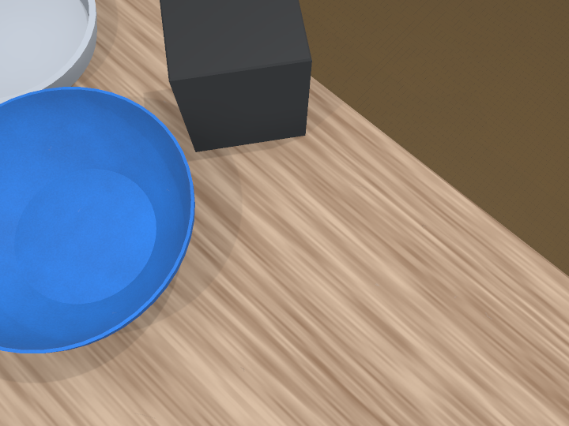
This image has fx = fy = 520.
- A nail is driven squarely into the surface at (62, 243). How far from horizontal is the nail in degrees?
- ~90°.
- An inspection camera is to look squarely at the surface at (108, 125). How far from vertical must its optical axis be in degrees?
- ~58°.
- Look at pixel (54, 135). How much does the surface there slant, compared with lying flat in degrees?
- ~52°.
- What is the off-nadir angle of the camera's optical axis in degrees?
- ~19°.
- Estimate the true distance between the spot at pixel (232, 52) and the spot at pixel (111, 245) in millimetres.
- ~116 millimetres.
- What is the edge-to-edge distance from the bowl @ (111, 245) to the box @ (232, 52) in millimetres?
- ~9 millimetres.
